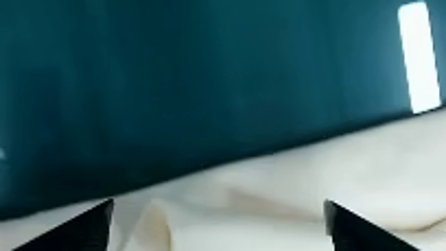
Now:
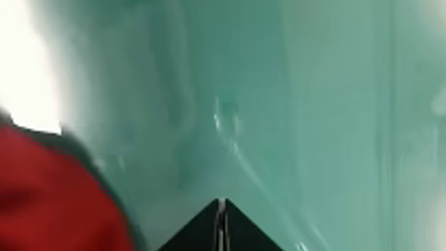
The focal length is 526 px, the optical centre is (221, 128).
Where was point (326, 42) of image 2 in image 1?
out of view
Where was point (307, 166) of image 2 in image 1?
out of view
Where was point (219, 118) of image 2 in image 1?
out of view
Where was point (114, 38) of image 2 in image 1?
out of view
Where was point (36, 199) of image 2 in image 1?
out of view
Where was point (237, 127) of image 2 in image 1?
out of view
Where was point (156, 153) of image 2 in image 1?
out of view
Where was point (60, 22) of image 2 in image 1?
out of view
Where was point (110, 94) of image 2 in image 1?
out of view
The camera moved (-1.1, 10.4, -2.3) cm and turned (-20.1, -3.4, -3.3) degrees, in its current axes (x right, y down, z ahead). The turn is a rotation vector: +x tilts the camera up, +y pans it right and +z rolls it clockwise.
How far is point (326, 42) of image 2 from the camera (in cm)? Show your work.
Match in image 1: out of view, so can't triangulate
Depth by eye ≈ 35.2 cm
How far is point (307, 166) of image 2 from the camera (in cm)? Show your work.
Match in image 1: out of view, so can't triangulate
Depth by eye ≈ 38.7 cm
